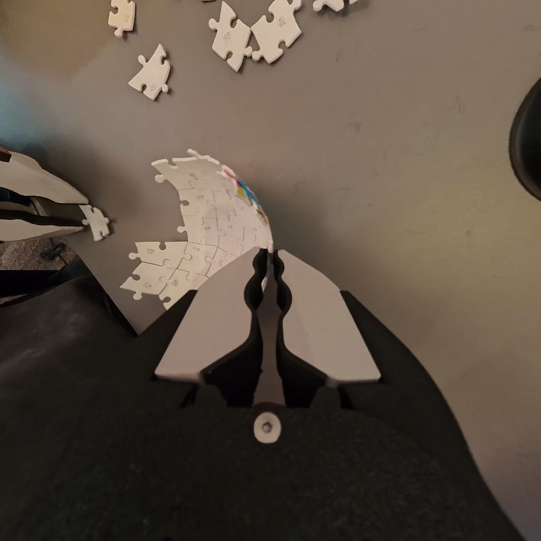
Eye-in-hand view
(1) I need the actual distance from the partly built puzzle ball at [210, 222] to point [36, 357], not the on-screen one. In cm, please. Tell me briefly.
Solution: Close to 18 centimeters.
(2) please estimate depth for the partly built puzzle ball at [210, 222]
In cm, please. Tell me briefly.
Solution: It's 19 centimeters away.
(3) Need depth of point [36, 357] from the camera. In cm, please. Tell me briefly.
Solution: I'd estimate 19 centimeters.
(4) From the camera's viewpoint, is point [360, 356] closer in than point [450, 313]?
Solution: Yes.
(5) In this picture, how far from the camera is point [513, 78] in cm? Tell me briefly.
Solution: About 13 centimeters.
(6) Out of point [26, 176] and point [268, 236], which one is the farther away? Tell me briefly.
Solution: Point [26, 176] sits farther back.
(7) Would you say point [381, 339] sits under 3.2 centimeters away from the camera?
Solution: No.
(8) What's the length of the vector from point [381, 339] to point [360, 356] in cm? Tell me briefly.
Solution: Just about 1 centimeter.
